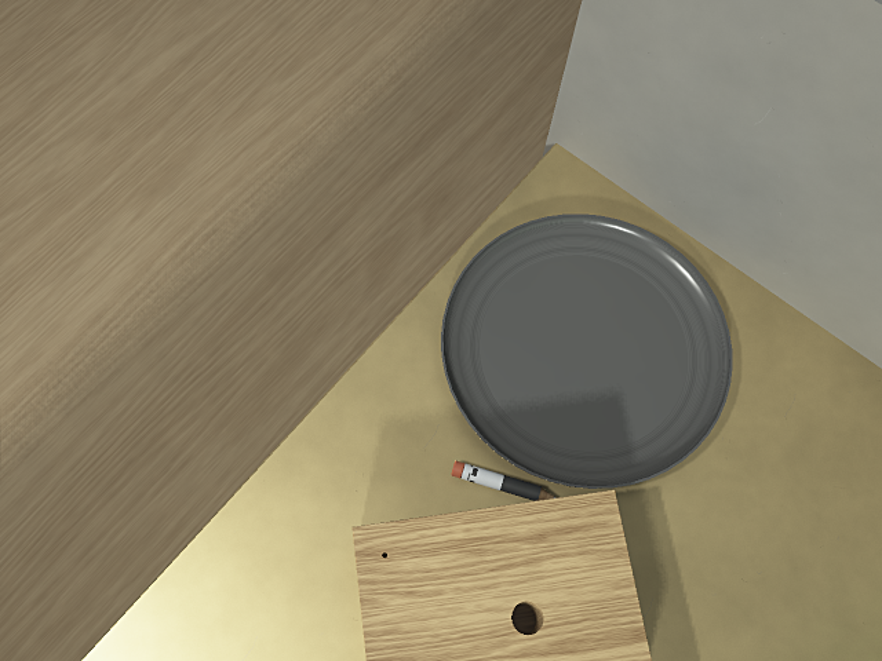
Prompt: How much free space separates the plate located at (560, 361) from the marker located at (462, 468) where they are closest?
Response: about 8 mm

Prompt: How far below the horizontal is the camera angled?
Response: about 69 degrees

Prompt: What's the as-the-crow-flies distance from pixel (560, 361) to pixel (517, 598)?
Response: about 222 mm

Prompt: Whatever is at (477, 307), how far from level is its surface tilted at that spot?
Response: about 14 degrees

